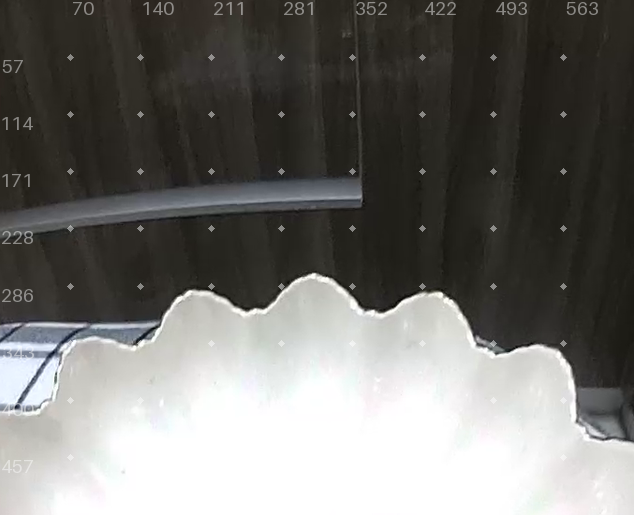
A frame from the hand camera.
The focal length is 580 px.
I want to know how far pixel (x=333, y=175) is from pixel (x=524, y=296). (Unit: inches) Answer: 11.9 inches
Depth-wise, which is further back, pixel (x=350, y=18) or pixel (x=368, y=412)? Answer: pixel (x=350, y=18)
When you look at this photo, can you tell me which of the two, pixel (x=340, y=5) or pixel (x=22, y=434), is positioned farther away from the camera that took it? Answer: pixel (x=340, y=5)
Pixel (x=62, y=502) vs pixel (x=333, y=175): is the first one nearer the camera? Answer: yes
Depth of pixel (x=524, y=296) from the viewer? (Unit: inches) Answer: 29.2 inches
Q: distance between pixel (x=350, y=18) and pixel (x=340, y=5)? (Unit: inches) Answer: 0.7 inches
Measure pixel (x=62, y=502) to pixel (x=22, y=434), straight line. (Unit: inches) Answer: 1.5 inches
